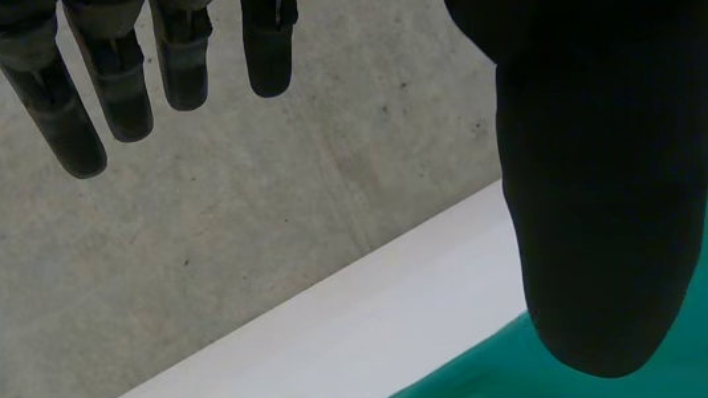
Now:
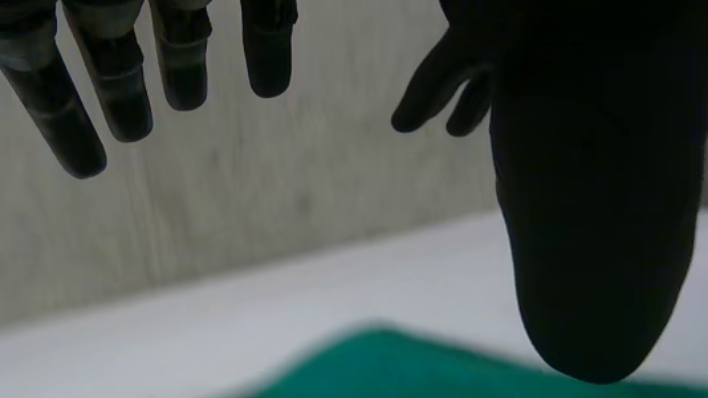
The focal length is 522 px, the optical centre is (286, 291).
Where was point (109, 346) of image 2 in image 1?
[358, 305]
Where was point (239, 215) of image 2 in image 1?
[421, 160]
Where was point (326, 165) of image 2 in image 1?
[491, 84]
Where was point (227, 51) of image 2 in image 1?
[370, 5]
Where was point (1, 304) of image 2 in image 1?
[240, 300]
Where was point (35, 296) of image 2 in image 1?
[265, 285]
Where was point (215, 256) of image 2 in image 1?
[409, 206]
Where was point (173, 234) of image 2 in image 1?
[366, 195]
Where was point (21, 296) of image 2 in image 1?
[254, 288]
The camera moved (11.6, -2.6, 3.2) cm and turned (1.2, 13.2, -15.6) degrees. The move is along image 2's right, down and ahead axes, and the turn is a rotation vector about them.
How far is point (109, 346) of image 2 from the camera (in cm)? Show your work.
Match in image 1: (358, 305)
Lens distortion: small
Without the rotation = (358, 305) rotated by (-1.2, -13.2, 15.6) degrees = (231, 318)
Disparity in x = 231 - 109 = 122 px
Pixels from centre = 231 - 286 = -55 px
Depth = (focal length * move right - pixels from centre * move ahead) / disparity = (522 * 11.6 - (-55) * 3.2) / 122 = (6055.2 - (-176)) / 122 = 6231.2 / 122 = 51.1 cm
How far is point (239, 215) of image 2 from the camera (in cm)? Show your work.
Match in image 1: (421, 160)
Lens distortion: small
Without the rotation = (421, 160) rotated by (-1.2, -13.2, 15.6) degrees = (326, 200)
Disparity in x = 326 - 239 = 87 px
Pixels from centre = 326 - 286 = 40 px
Depth = (focal length * move right - pixels from centre * move ahead) / disparity = (522 * 11.6 - 40 * 3.2) / 87 = (6055.2 - 128) / 87 = 5927.2 / 87 = 68.1 cm
